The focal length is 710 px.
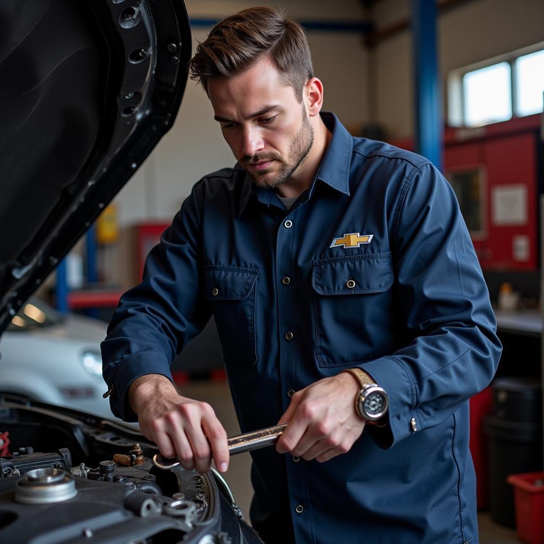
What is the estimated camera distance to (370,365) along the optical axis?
117 centimetres

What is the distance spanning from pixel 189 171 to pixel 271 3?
2677mm

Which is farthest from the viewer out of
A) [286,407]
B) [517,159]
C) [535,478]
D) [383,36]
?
[383,36]

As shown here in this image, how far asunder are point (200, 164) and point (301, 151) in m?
9.08

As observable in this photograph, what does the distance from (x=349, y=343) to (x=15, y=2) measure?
2.78ft

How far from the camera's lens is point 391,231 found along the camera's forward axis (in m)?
1.38

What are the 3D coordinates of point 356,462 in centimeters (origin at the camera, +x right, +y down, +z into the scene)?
(16, 37, 137)

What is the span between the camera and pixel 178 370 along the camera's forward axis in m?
6.51

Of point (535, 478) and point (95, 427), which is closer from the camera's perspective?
point (95, 427)

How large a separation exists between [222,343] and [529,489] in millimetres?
2233

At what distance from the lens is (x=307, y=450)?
3.75ft

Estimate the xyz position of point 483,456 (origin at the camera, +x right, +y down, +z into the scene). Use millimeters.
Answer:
(1115, 969, 3764)

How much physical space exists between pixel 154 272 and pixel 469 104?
774 cm

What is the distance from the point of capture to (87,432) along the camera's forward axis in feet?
5.31

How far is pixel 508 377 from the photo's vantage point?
3816 millimetres

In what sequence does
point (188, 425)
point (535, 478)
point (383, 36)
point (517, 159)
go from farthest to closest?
point (383, 36) → point (517, 159) → point (535, 478) → point (188, 425)

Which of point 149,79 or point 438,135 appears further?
point 438,135

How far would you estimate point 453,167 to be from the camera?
673cm

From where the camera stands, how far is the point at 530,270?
5656mm

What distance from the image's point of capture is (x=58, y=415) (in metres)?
1.73

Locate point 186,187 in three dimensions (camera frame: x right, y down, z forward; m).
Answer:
(-1.24, -1.23, 10.41)

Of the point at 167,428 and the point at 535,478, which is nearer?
the point at 167,428

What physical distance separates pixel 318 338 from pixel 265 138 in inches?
15.9
